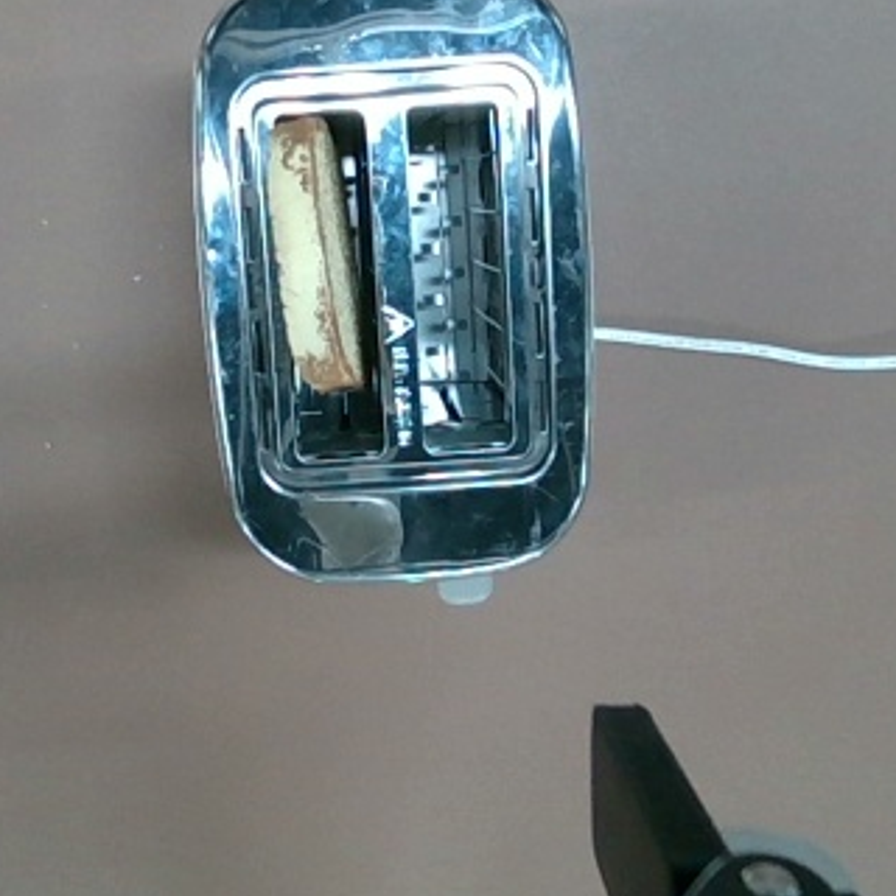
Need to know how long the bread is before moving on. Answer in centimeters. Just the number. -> 10.7
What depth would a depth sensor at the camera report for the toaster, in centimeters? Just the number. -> 43.9
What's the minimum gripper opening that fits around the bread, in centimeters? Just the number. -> 2.9
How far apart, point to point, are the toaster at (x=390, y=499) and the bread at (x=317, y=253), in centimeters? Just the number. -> 10.6
